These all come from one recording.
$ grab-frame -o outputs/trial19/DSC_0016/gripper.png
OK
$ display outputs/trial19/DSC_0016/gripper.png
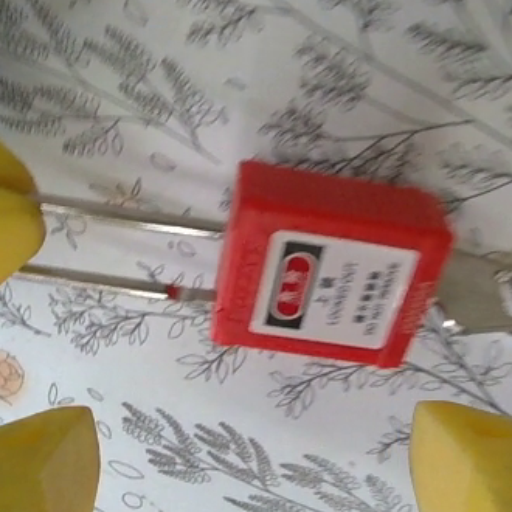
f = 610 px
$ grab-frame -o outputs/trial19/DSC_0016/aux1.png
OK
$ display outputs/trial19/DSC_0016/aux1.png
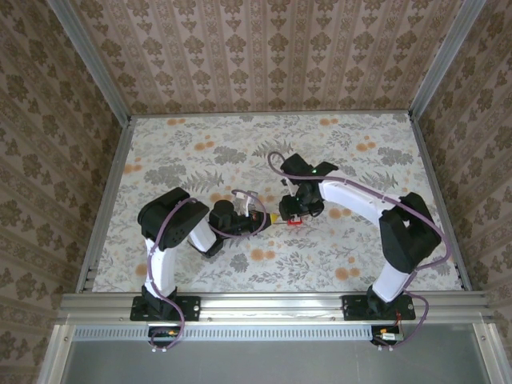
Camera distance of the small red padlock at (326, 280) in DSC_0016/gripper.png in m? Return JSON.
{"answer_m": 0.127}

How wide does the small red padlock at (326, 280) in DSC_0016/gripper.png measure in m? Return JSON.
{"answer_m": 0.046}

